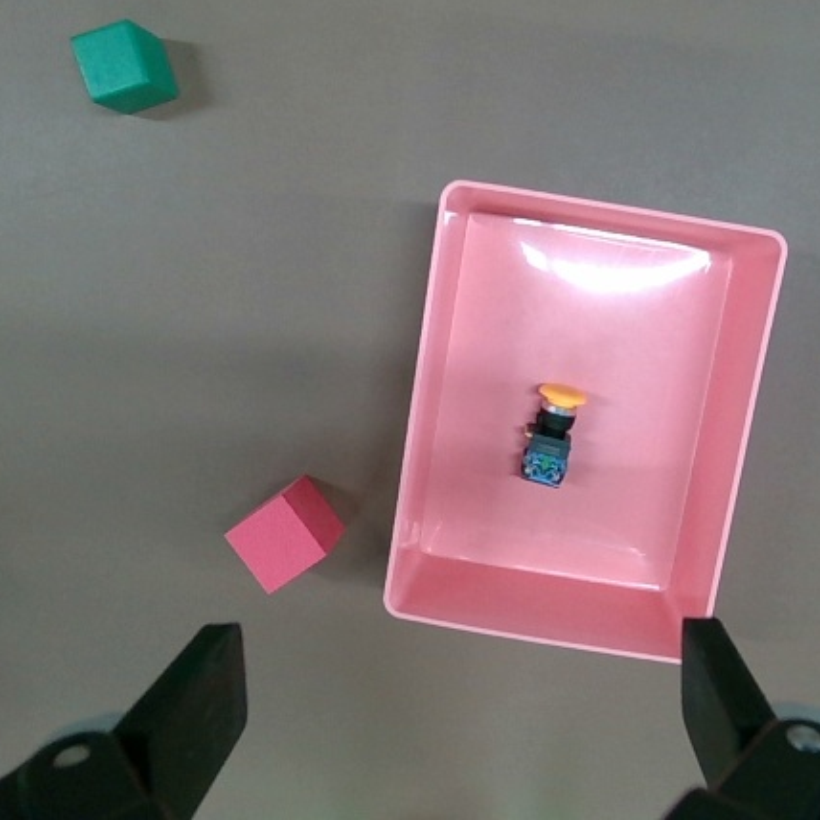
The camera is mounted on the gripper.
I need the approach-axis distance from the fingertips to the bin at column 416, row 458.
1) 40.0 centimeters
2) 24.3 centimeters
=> 1)
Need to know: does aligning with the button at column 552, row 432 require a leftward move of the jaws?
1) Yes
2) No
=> 2)
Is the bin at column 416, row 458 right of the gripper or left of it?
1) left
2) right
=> 1)
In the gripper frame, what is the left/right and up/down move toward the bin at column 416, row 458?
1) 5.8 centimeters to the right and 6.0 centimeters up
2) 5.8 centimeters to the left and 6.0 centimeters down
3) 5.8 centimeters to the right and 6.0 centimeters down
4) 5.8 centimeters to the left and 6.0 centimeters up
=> 2)
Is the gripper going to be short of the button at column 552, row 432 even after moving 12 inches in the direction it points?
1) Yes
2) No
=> 1)
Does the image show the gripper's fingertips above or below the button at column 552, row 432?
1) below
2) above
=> 1)
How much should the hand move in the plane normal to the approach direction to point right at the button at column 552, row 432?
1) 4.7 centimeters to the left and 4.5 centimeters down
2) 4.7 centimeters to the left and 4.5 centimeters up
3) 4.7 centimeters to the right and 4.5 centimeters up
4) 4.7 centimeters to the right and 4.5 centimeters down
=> 4)
